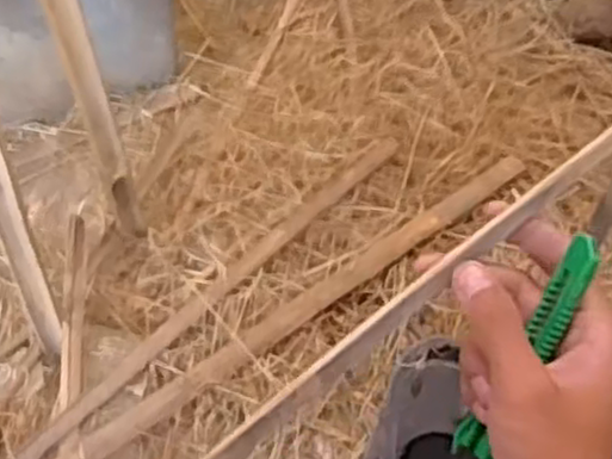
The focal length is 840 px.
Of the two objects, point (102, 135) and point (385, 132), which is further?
point (385, 132)

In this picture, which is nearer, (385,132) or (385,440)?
(385,440)

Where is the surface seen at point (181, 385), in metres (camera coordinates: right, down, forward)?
(-0.140, 0.177, 0.942)

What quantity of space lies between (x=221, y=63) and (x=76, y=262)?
1.233 feet

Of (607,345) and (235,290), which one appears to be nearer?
(607,345)

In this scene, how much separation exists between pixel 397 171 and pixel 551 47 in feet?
1.061

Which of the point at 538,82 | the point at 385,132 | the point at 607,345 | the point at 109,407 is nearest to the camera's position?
the point at 607,345

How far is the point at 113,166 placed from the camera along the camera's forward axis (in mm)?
958

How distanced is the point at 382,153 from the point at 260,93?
0.193 metres

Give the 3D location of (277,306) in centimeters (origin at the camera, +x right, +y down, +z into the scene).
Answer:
(-3.5, 9.3, 100.9)

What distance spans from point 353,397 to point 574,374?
602mm

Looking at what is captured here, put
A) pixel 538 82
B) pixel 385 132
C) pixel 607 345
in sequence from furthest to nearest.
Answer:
pixel 538 82, pixel 385 132, pixel 607 345

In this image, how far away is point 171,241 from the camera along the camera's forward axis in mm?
1043

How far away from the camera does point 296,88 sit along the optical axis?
1.173 m

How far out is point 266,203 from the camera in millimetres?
1066

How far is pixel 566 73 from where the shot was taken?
48.80 inches

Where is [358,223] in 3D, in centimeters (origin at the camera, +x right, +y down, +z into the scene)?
(6.4, -0.7, 107.2)

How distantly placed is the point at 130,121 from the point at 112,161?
0.199 m

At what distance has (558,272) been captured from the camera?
16.79 inches

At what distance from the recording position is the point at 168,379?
0.943 m

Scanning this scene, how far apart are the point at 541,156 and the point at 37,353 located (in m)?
0.703

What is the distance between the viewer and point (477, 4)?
49.52 inches

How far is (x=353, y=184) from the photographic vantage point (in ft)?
3.541
